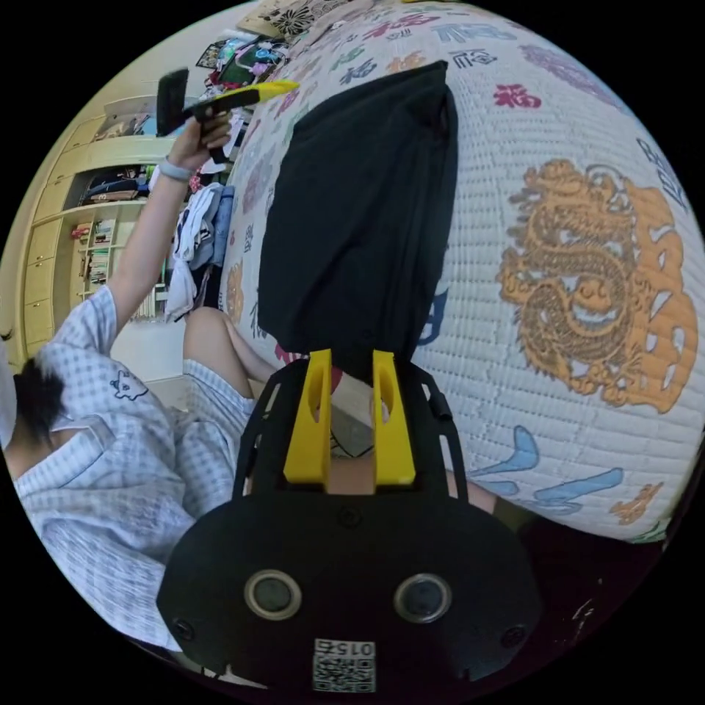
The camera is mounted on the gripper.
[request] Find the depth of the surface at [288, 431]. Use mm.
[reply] 72 mm
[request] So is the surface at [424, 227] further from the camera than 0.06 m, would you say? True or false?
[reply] true
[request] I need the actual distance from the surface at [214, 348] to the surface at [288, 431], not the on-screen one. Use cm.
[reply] 48.4 cm
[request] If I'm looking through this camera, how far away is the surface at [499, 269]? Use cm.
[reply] 9.6 cm
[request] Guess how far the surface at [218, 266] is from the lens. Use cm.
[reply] 49.4 cm
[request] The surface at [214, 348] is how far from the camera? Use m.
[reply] 0.435 m
